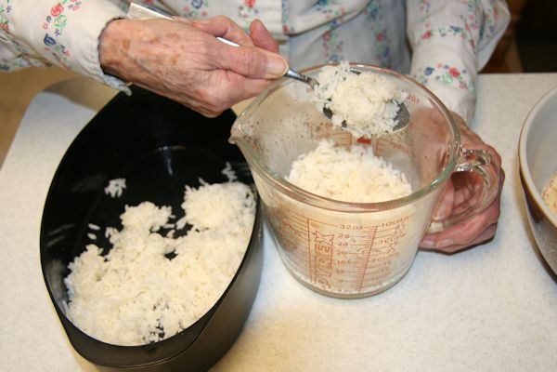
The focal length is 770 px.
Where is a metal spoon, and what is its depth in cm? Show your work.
Position in the image: (328, 112)
Opposite edges: (287, 74), (408, 122)
Size in pixels = √((408 - 287)² + (122 - 74)²) = 130 px
True size ≈ 9.0 cm
Distance = focal length · true size / size in pixels = 770 · 9.0 / 130 = 53.3 cm
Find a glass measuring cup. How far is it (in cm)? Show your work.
Position in the image: (347, 226)
Opposite edges: (252, 172), (488, 204)
Size in pixels = √((488 - 252)² + (204 - 172)²) = 238 px
True size ≈ 15.9 cm
Distance = focal length · true size / size in pixels = 770 · 15.9 / 238 = 51.4 cm
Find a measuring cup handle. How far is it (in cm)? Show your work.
Position in the image: (479, 193)
Opposite edges: (438, 232), (490, 152)
Size in pixels = √((490 - 438)² + (232 - 152)²) = 95 px
True size ≈ 6.2 cm
Distance = focal length · true size / size in pixels = 770 · 6.2 / 95 = 50.3 cm
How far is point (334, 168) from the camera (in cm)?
54.5
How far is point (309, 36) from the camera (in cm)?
69.4
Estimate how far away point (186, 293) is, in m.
0.539
